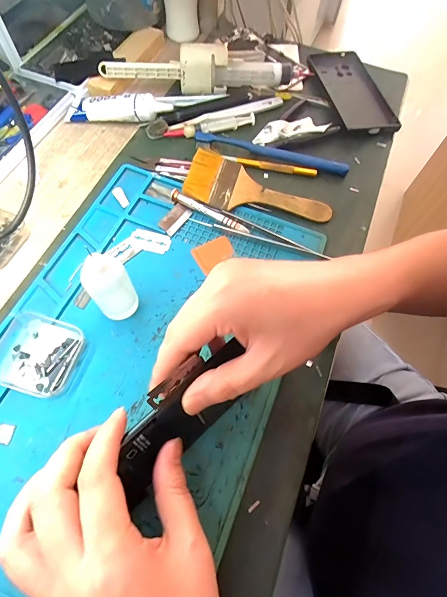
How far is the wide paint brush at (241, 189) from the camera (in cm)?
37.3
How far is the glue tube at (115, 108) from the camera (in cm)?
41.9
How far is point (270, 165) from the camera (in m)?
0.400
